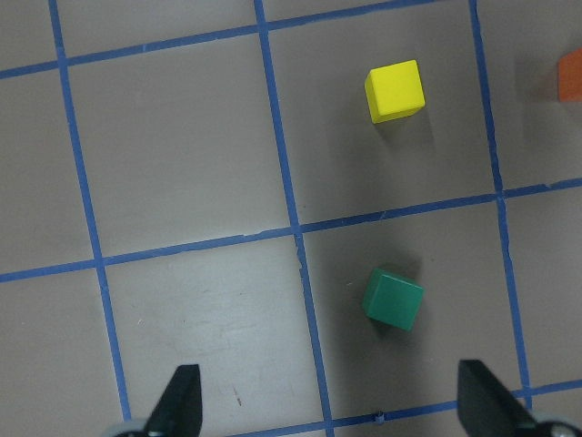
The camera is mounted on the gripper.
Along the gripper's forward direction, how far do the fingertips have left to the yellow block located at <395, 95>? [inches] 11.9 inches
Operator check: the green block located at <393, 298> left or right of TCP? Right
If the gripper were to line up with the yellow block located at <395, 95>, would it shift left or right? Right
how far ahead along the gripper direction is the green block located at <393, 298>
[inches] 11.2 inches
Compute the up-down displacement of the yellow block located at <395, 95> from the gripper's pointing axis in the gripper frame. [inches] 6.1 inches up
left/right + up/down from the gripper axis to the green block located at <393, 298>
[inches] 3.6 inches right, 2.3 inches down
